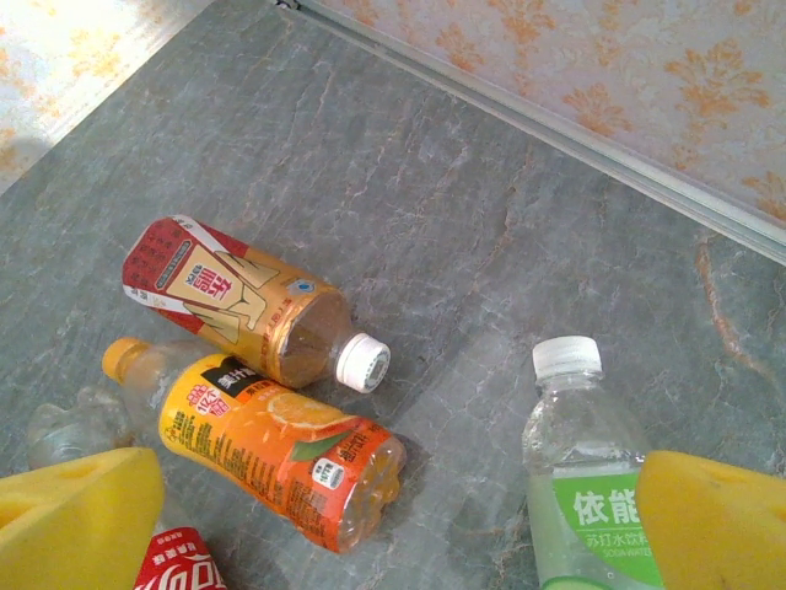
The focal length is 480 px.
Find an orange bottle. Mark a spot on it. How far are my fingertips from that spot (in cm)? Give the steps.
Where the fingertips would meet: pixel (399, 471), depth ≈ 9.3 cm
Orange bottle: pixel (323, 466), depth ≈ 22.1 cm
Forward = object depth − fingertip depth = 22.1 − 9.3 = 12.8 cm
Right of the fingertips ≈ -3.5 cm
Down from the fingertips ≈ 4.6 cm
Total distance = √(forward² + right² + down²) = √(12.8² + (-3.5)² + 4.6²) = 14.0 cm
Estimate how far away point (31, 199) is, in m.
0.476
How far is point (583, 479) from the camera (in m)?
0.196
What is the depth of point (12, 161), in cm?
48.5
